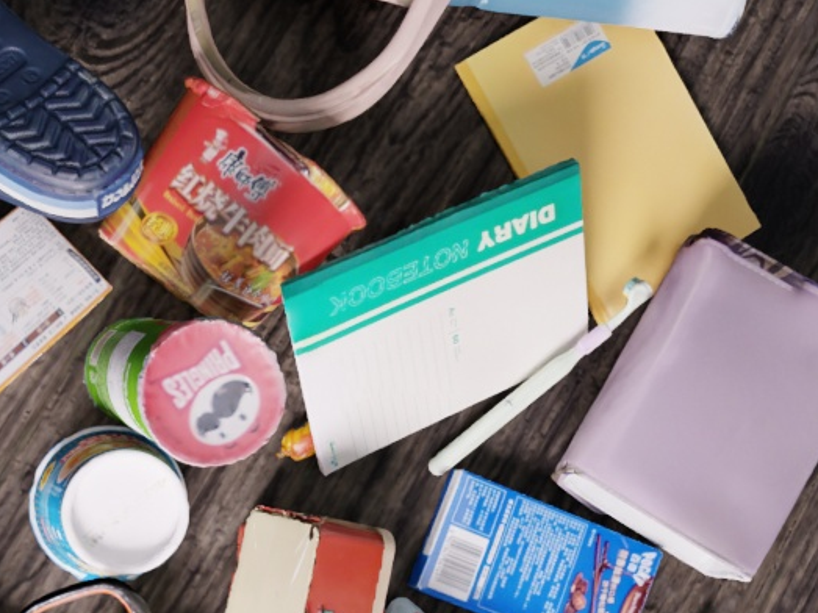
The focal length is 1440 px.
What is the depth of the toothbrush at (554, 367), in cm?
95.3
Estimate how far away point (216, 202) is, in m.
0.809
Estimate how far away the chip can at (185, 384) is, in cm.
79.2
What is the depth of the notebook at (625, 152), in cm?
99.3
